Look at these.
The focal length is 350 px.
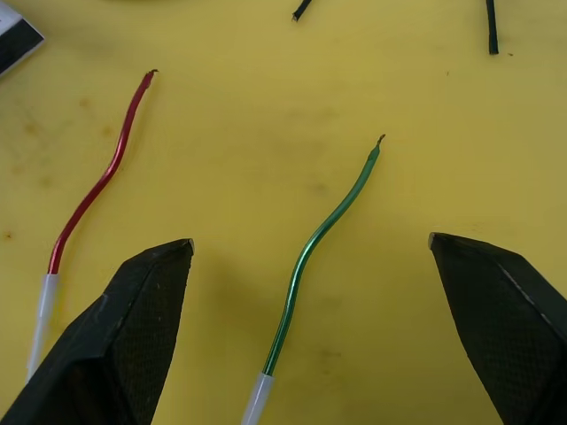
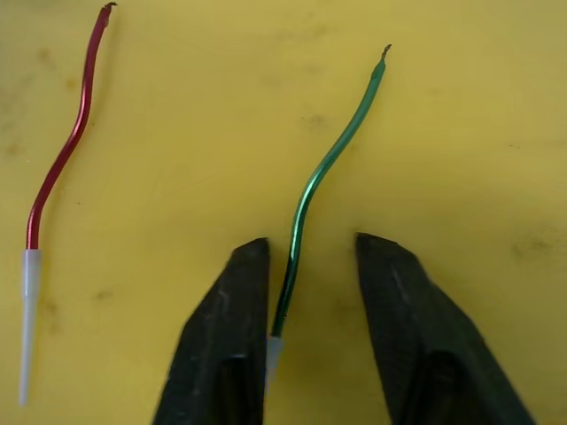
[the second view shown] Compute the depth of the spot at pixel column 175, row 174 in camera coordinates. 4.5 in
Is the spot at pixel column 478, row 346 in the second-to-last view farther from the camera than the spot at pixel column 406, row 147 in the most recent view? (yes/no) No
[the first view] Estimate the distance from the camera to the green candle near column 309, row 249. 4.7 in
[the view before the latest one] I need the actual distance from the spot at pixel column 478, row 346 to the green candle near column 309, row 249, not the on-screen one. 2.2 in
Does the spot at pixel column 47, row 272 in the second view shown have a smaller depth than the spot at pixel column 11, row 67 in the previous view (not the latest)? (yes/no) Yes
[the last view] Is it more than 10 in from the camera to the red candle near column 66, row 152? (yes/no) No
